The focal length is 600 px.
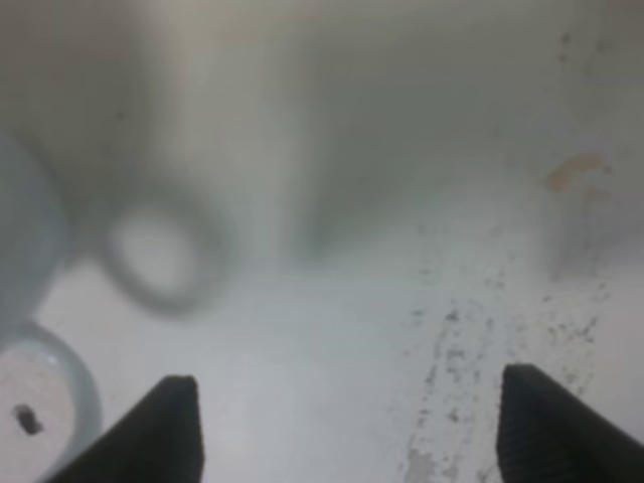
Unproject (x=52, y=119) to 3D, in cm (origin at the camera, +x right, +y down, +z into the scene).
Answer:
(-7.0, -3.3, 16.1)

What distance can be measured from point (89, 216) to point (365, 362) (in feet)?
0.279

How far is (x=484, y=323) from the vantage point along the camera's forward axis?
0.159 metres

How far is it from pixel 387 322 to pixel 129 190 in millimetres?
78

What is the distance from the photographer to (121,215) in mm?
165

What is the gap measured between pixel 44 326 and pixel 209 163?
2.72 inches

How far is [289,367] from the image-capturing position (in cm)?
16.8

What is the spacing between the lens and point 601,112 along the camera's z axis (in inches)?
5.70

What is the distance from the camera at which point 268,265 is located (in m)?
0.163

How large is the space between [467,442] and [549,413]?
0.246ft

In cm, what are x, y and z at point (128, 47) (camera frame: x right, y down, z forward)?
(-4.9, -5.0, 15.5)

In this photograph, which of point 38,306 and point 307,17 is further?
point 38,306

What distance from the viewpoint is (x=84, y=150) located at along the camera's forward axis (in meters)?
0.162

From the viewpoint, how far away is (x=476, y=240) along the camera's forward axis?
0.155 meters

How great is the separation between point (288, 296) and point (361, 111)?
52 mm

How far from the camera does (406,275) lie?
15.9 centimetres

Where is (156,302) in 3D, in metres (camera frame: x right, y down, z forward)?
(-0.045, 0.016, 0.169)

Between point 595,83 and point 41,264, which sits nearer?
point 595,83

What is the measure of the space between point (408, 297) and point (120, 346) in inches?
3.25

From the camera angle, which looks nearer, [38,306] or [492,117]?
[492,117]

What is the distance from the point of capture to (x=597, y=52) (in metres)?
0.142
